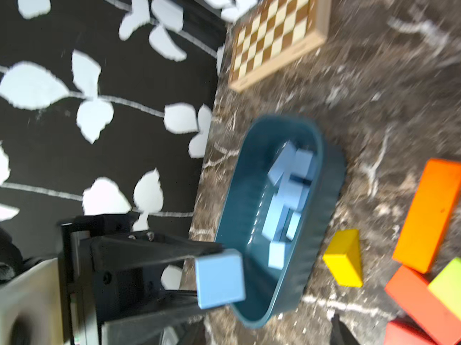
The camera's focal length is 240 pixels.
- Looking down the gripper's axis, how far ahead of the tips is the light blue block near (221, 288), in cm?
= 5.3
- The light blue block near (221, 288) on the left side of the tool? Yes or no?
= Yes.
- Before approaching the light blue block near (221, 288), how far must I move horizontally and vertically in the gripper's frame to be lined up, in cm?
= 3.0 left / 3.6 down
